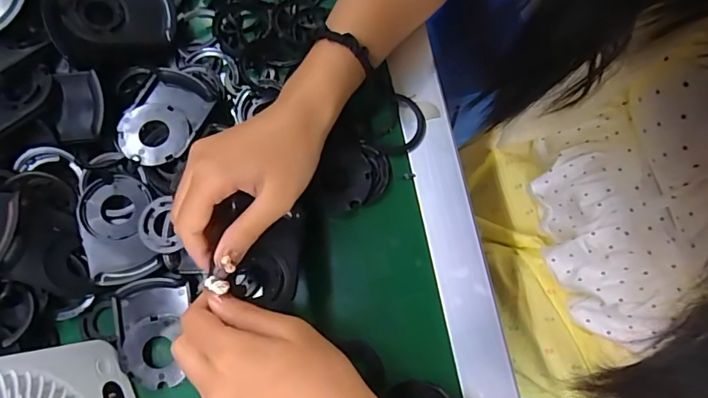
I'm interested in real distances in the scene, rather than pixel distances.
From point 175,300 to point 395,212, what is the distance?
0.600ft

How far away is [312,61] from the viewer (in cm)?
33.2

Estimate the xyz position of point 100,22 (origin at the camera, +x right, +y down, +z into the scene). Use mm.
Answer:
(-209, -145, 380)

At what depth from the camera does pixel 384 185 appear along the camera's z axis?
365mm

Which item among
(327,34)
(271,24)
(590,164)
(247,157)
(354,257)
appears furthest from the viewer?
(590,164)

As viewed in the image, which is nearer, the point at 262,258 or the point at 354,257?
the point at 262,258

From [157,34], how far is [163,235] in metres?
0.177

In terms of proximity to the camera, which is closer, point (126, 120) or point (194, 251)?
point (194, 251)

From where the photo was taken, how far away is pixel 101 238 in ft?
1.160

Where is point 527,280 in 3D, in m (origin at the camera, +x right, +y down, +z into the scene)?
(0.176, 0.082, 0.467)

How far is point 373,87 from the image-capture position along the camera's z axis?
38.6 cm

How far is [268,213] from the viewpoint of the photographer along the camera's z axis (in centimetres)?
29.8

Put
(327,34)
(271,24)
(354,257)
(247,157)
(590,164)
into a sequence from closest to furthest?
(247,157) → (327,34) → (354,257) → (271,24) → (590,164)

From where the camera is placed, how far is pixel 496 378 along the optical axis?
325mm

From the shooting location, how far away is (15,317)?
343mm

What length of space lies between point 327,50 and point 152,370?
0.268 metres

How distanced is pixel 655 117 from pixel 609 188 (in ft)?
0.384

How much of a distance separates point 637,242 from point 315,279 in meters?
0.285

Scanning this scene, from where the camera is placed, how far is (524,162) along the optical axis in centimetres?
53.2

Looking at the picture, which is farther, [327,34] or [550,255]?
[550,255]

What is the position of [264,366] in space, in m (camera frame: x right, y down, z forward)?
(-0.047, 0.088, 0.243)

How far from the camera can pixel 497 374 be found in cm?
32.5

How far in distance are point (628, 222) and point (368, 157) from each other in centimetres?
24.3
